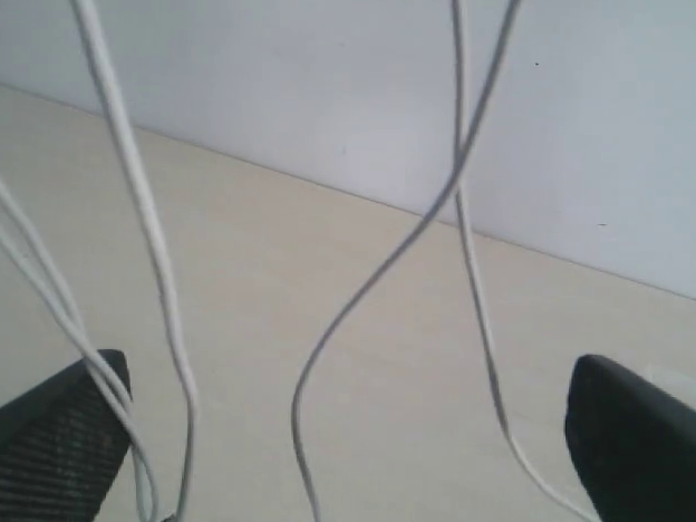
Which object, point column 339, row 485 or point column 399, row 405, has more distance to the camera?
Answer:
Point column 399, row 405
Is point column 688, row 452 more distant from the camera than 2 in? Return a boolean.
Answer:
True
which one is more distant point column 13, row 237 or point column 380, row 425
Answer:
Point column 13, row 237
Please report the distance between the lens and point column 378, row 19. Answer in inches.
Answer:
18.0 in
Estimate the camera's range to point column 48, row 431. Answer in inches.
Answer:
3.5 in
